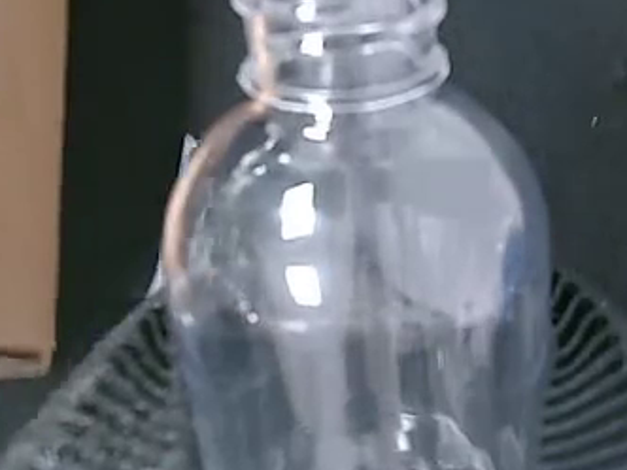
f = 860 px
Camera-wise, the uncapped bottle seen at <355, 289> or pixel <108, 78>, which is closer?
The uncapped bottle seen at <355, 289>
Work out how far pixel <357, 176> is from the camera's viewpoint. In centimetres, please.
12 cm
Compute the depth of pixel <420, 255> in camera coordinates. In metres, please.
0.12 m
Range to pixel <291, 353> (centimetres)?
12 cm
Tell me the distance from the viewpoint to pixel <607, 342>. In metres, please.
0.13 m
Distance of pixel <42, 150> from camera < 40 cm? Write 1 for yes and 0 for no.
1
